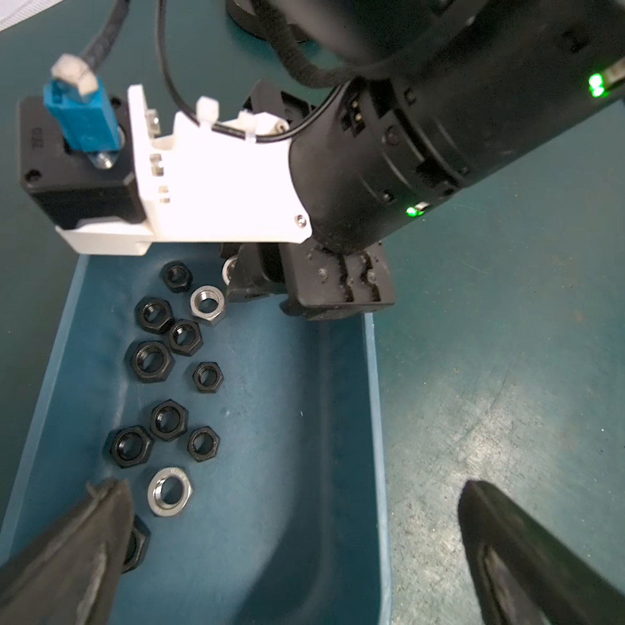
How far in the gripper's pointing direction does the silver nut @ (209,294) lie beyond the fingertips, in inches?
6.4 in
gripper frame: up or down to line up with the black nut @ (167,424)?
down
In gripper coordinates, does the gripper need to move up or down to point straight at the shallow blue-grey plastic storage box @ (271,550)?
down
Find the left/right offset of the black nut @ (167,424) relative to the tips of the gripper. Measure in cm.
8.0 cm to the left
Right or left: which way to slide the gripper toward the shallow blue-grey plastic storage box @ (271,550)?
left
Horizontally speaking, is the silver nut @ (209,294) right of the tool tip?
no
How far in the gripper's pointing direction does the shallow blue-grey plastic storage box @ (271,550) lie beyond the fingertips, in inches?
2.3 in
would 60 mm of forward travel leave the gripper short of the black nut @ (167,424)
yes
